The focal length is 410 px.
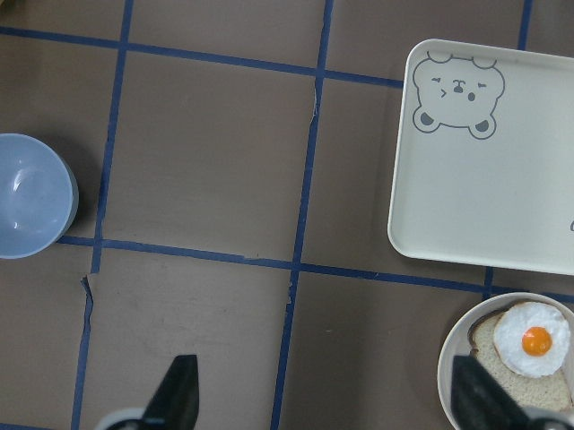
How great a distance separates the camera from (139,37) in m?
0.500

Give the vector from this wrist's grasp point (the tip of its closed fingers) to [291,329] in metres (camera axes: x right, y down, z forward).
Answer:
(-0.012, 0.082, 0.347)

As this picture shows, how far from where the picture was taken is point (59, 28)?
497mm

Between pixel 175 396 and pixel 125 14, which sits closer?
pixel 175 396

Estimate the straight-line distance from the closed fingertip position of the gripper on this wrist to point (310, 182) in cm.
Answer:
36.1

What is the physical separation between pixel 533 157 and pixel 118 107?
51.3cm

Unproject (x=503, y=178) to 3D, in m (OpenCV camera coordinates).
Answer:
(0.264, -0.044, 0.515)

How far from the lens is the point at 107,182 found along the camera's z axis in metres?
0.500

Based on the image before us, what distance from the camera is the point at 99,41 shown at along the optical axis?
499 millimetres

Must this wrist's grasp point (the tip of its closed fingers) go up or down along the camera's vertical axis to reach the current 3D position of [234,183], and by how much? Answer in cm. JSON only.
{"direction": "up", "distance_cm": 9.6}

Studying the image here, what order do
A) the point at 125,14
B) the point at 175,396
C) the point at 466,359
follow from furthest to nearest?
1. the point at 125,14
2. the point at 466,359
3. the point at 175,396

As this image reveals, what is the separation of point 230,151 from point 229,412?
0.318 meters

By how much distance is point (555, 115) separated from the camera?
516 millimetres

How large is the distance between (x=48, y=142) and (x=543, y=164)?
1.988 ft

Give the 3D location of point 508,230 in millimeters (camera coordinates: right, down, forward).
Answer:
(270, 20, 515)

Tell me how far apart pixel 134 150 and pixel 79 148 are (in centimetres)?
6.6

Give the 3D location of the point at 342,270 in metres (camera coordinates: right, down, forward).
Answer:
(0.063, 0.069, 0.509)

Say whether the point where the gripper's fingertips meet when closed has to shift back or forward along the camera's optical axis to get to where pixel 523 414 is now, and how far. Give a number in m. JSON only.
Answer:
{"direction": "back", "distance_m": 0.048}

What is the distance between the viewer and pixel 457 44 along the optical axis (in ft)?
1.658

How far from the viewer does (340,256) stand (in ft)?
1.671

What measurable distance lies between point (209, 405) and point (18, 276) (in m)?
0.278

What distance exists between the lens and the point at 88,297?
0.500m

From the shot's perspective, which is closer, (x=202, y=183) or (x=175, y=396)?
(x=175, y=396)

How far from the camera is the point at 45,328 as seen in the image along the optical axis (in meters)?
0.498

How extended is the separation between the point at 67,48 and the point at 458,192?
19.93 inches

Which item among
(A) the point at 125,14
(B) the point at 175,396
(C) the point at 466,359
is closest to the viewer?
(B) the point at 175,396
